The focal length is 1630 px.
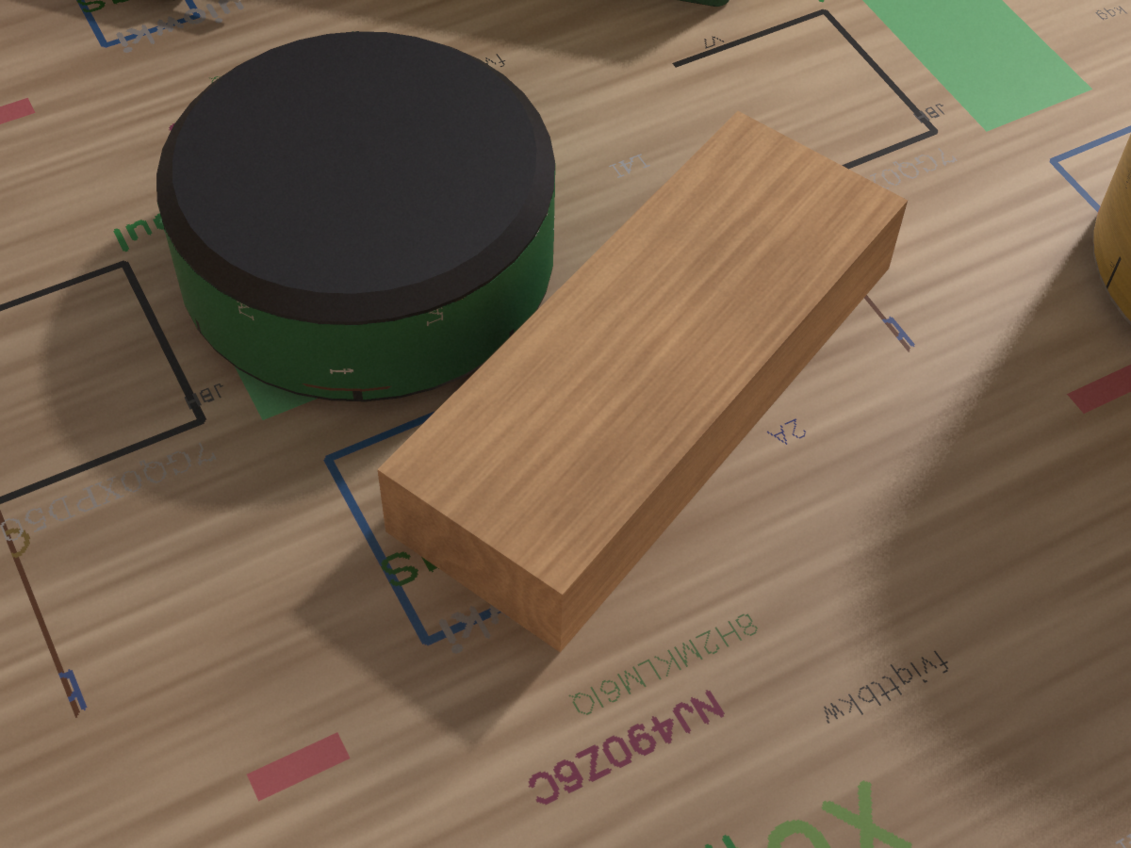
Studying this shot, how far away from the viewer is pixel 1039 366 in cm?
36.2

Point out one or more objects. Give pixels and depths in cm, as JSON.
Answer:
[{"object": "block", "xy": [639, 377], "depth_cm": 32.9}]

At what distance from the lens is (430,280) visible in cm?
32.7

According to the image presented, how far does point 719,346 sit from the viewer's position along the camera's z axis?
334 millimetres

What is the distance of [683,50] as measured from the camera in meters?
0.419

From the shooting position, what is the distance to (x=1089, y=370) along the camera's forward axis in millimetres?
361

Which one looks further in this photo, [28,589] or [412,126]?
[412,126]

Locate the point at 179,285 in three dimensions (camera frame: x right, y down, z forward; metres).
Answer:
(-0.084, -0.030, 0.355)

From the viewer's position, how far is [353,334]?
32.9cm

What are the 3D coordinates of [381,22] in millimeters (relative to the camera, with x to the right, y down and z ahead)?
(-48, -104, 423)

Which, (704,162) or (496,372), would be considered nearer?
(496,372)

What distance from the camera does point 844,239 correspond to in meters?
0.352

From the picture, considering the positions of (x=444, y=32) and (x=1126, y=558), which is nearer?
(x=1126, y=558)

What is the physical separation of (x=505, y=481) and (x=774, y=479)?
0.205 ft

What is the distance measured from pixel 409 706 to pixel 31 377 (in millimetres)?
116

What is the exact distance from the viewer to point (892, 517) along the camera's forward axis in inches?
13.32

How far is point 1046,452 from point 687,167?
100 mm

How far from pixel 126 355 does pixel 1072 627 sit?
20.7 cm
